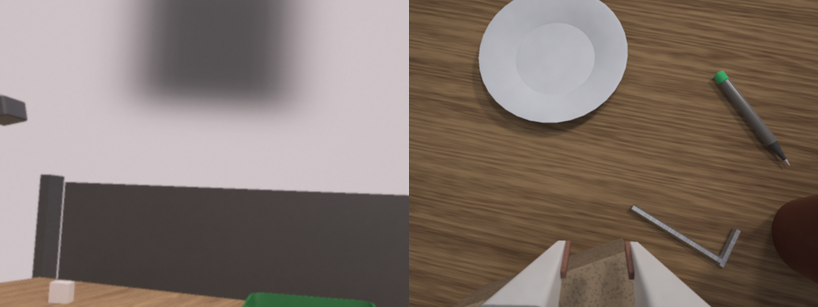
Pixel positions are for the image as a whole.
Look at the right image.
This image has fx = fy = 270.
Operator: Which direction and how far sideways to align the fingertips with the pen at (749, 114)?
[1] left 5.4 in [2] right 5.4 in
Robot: [2] right 5.4 in
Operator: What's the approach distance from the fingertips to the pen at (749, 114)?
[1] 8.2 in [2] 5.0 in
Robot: [2] 5.0 in
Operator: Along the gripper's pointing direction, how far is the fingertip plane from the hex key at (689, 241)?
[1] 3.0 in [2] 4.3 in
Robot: [1] 3.0 in
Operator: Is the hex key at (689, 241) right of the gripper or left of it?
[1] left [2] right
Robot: [2] right
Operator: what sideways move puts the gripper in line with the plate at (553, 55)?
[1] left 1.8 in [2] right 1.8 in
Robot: [1] left 1.8 in
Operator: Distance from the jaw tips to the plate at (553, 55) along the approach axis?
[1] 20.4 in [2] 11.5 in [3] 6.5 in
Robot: [3] 6.5 in
